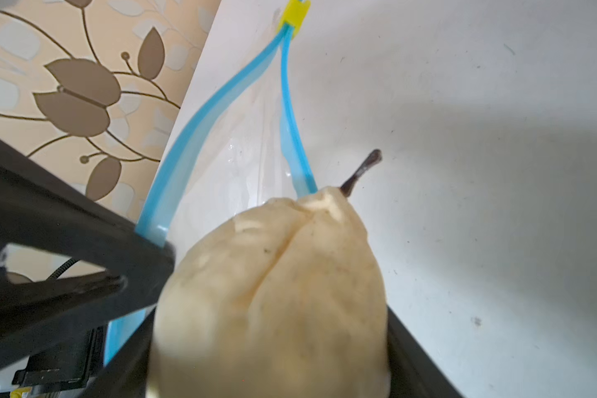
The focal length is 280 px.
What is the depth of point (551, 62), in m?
0.168
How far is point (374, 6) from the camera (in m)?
0.290
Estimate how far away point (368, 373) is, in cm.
6.6
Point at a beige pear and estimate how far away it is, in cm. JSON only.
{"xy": [274, 297], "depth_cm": 6.8}
